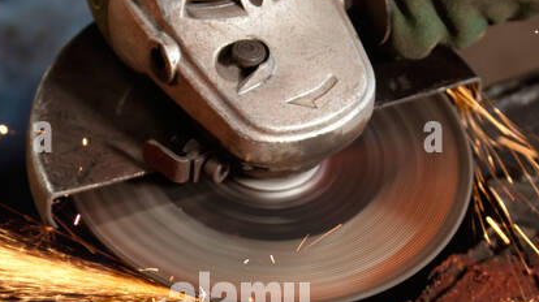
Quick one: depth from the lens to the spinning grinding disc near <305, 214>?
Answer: about 1146 millimetres
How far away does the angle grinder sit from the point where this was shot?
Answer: about 1063 millimetres
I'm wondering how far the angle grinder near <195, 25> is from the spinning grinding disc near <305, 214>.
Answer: about 137 millimetres
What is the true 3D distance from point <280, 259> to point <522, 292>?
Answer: about 132 millimetres
